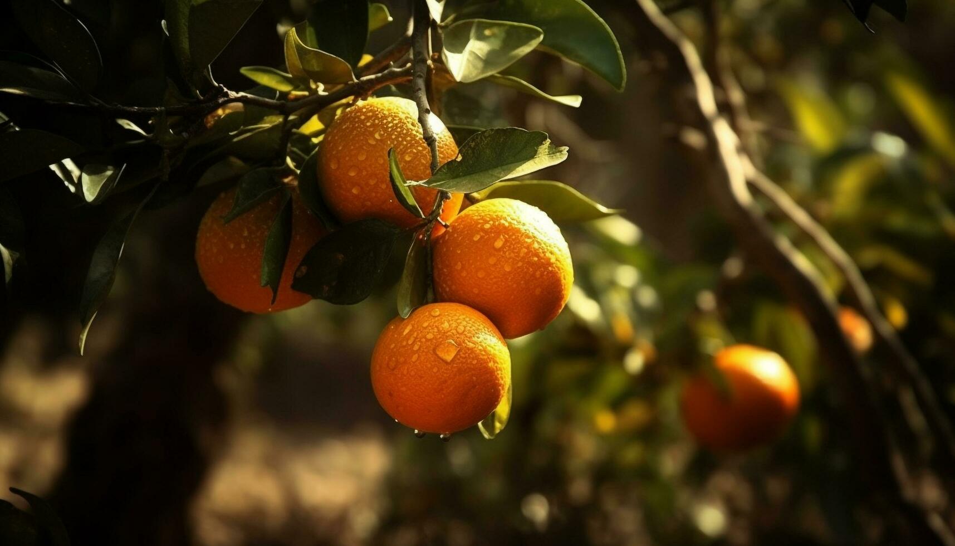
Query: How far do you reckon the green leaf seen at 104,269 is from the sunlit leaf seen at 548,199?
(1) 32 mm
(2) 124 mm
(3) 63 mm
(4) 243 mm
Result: 4
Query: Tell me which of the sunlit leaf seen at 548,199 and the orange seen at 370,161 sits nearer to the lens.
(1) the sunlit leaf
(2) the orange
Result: 2
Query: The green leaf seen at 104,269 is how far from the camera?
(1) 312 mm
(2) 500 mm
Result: 2
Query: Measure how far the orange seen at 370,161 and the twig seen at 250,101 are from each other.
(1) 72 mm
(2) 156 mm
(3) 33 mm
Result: 1
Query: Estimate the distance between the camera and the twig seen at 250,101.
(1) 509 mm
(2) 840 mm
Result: 1
